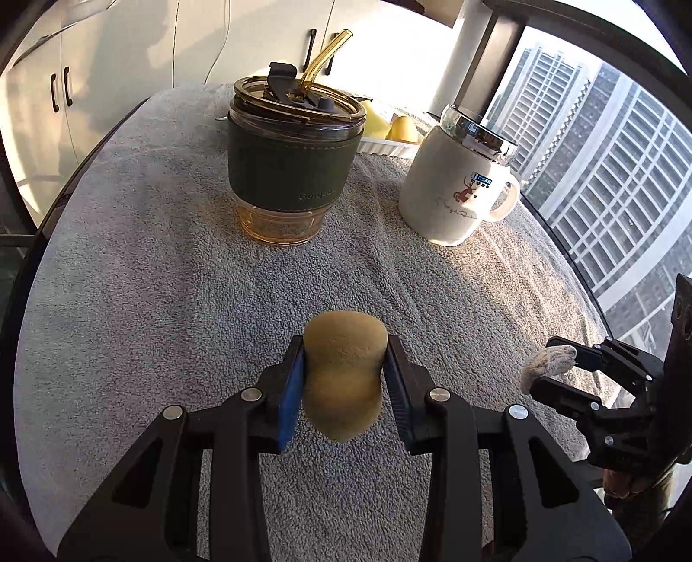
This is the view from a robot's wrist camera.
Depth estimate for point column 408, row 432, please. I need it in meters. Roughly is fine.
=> Approx. 0.07 meters
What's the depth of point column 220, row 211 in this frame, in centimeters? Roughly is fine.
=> Approx. 21 centimeters
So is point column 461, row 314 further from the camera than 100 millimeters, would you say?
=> Yes
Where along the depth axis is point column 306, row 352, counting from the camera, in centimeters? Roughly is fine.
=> Approx. 11 centimeters
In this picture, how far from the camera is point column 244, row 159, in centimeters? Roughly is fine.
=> Approx. 14 centimeters
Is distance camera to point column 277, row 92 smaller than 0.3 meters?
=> Yes
